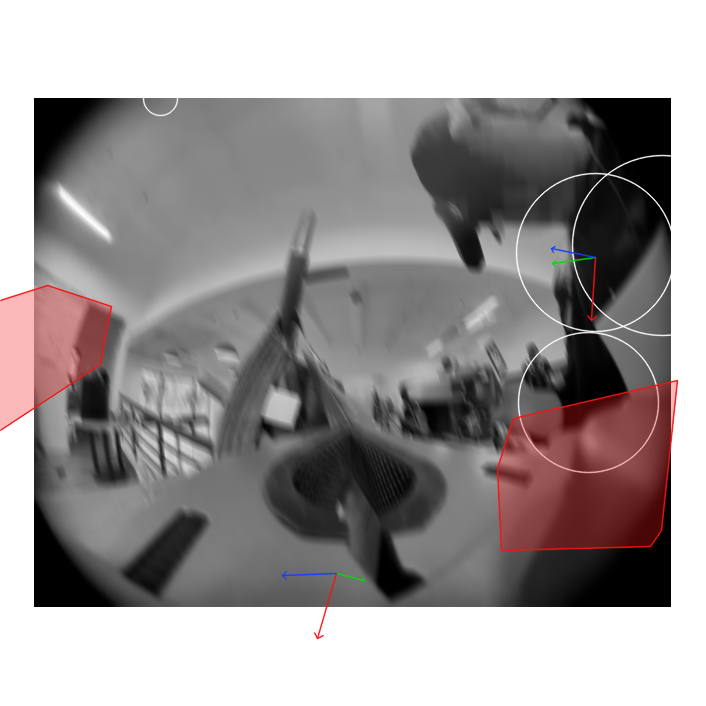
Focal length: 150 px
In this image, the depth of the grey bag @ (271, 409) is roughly 4.6 in.
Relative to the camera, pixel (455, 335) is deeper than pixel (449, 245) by 106.8 in.
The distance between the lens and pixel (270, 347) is 5.2 in.
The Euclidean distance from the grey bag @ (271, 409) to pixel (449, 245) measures 57.0 in.
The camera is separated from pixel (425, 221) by 37.9 in.
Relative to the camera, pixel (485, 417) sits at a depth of 5.9 in.
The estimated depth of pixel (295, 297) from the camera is 5.3 in.
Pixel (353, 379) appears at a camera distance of 255.3 in.
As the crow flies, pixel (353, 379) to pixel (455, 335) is 169.5 in.
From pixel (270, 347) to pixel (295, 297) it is 2.1 in.
